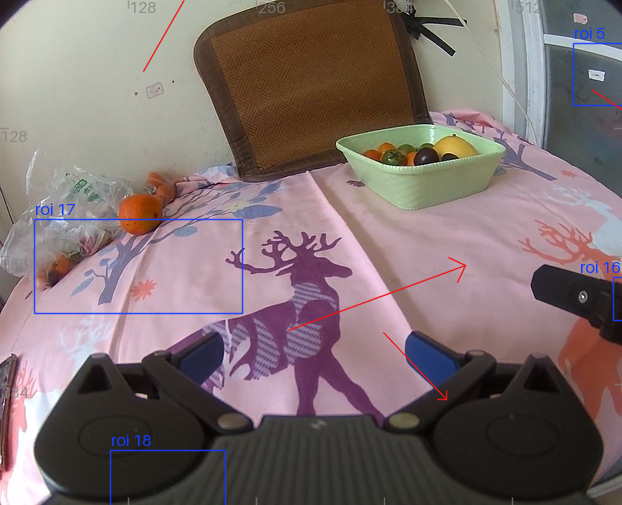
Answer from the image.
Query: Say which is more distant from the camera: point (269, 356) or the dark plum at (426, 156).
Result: the dark plum at (426, 156)
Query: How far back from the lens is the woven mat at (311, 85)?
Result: roughly 0.445 m
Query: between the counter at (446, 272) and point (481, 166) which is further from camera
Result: point (481, 166)
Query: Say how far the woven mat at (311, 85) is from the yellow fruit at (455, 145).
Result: roughly 0.303 m
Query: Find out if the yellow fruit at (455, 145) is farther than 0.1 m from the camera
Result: yes
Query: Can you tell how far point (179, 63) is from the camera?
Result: roughly 0.380 m
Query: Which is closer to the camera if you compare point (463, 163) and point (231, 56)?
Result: point (463, 163)
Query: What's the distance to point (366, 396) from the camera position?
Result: roughly 0.151 m
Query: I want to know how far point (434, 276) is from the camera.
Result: roughly 0.210 m
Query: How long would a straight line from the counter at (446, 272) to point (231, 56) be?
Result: roughly 0.480 m
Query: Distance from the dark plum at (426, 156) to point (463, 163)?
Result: roughly 0.041 m
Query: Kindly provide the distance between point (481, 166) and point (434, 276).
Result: roughly 0.151 m
